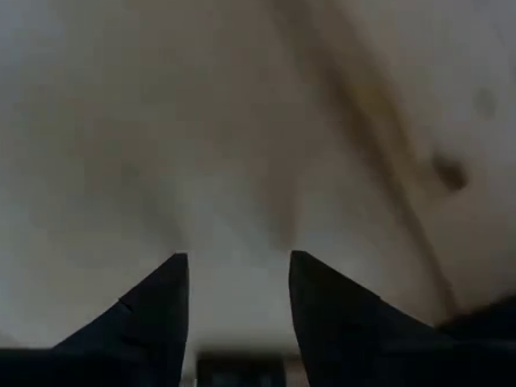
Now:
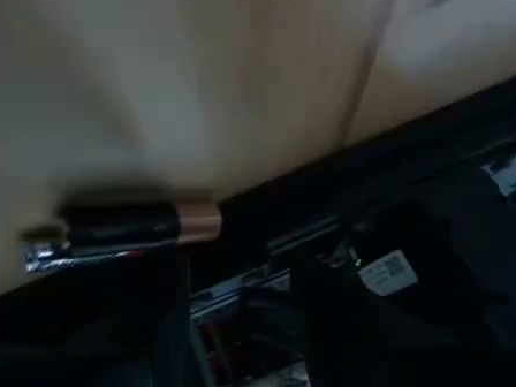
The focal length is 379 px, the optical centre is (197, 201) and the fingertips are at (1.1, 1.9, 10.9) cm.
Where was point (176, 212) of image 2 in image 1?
[283, 369]
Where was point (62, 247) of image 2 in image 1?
[197, 385]
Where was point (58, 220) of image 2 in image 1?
[197, 365]
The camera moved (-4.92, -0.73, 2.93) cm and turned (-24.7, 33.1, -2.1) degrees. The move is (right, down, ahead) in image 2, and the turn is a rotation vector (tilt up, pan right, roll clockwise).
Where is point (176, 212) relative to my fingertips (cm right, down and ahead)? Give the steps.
Same point in image 1: (283, 369)
Lens distortion: small
With the camera's turn undone = (283, 369) rotated by (24.7, -33.1, 2.1) degrees = (52, 193)
Parallax in x = 52 - 176 = -124 px
Pixels from centre = 52 - 197 = -145 px
Depth = (focal length * move right - pixels from centre * move ahead) / parallax = (379 * (-4.92) - (-145) * 2.93) / (-124) = (-1864.68 - (-424.85)) / (-124) = -1439.83 / (-124) = 11.6 cm
Right of the camera = (x - centre x) * depth / focal length = (176 - 197) * 11.6 / 379 = -0.6 cm
Down from the camera = (y - centre y) * depth / focal length = (212 - 201) * 11.6 / 379 = 0.3 cm
From the fingertips = (right, down, depth) - fingertips = (-0.6, 0.3, 11.6) - (1.1, 1.9, 10.9) = (-1.7, -1.6, 0.7) cm
Between the fingers? maybe
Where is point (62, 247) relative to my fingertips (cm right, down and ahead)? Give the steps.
Same point in image 1: (197, 385)
Lens distortion: small
With the camera's turn undone = (197, 385) rotated by (24.7, -33.1, 2.1) degrees = (-44, 216)
Parallax in x = -44 - 62 = -106 px
Pixels from centre = -44 - 197 = -241 px
Depth = (focal length * move right - pixels from centre * move ahead) / parallax = (379 * (-4.92) - (-241) * 2.93) / (-106) = (-1864.68 - (-706.13)) / (-106) = -1158.55 / (-106) = 10.9 cm
Right of the camera = (x - centre x) * depth / focal length = (62 - 197) * 10.9 / 379 = -3.9 cm
Down from the camera = (y - centre y) * depth / focal length = (247 - 201) * 10.9 / 379 = 1.3 cm
From the fingertips = (right, down, depth) - fingertips = (-3.9, 1.3, 10.9) - (1.1, 1.9, 10.9) = (-5.0, -0.6, 0.0) cm
Between the fingers? maybe
